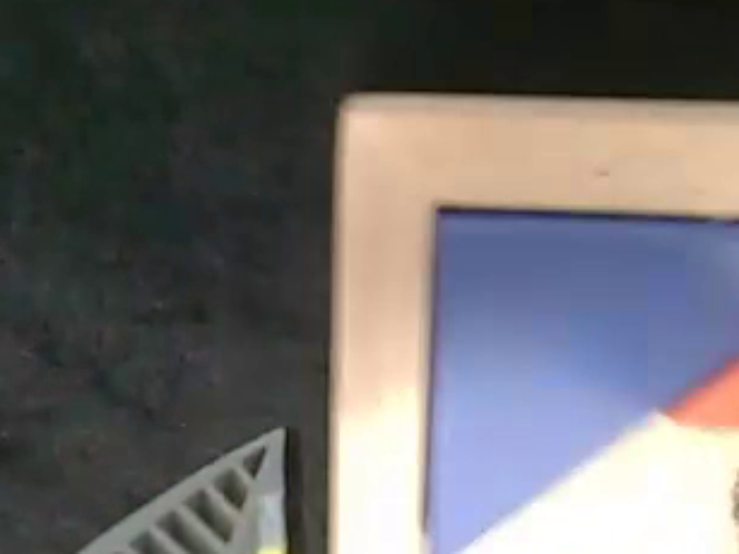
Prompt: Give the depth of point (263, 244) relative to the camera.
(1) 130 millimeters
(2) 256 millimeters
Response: 1

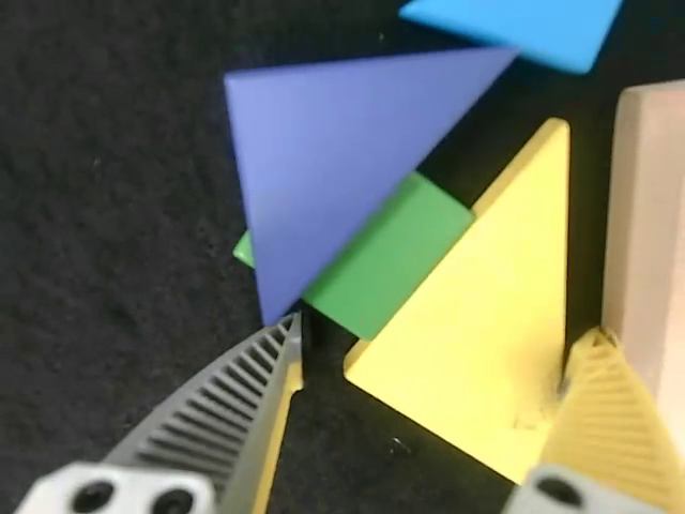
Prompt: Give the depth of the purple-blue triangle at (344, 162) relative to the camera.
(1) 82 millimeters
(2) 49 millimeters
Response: 1

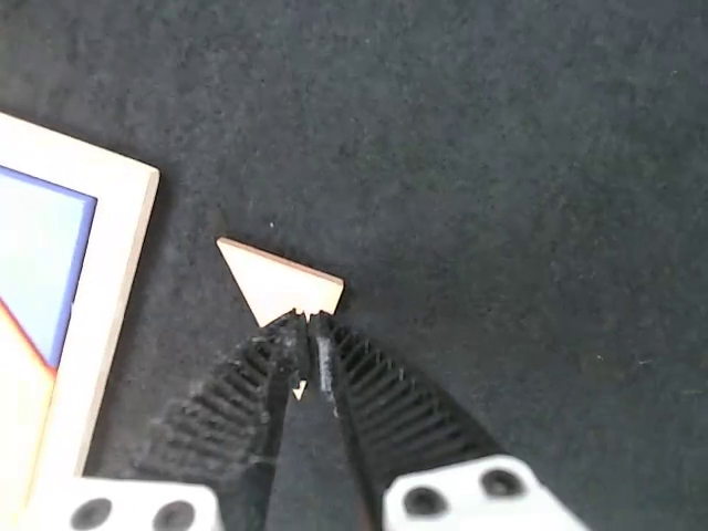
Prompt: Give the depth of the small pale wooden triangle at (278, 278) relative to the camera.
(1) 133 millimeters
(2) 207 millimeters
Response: 1

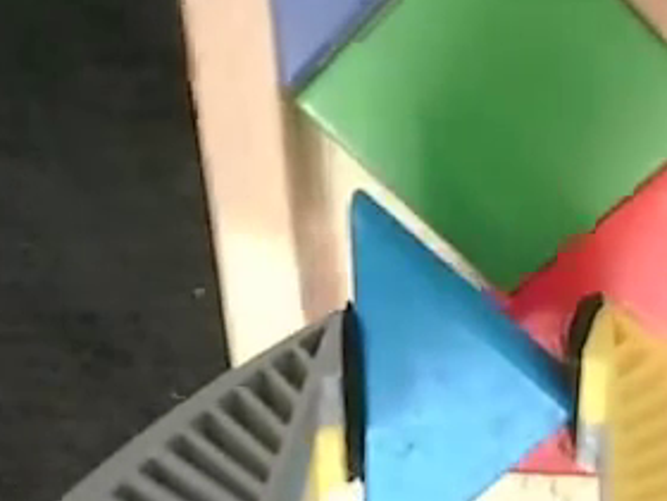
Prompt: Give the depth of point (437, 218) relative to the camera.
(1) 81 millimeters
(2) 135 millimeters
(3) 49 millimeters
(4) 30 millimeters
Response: 2

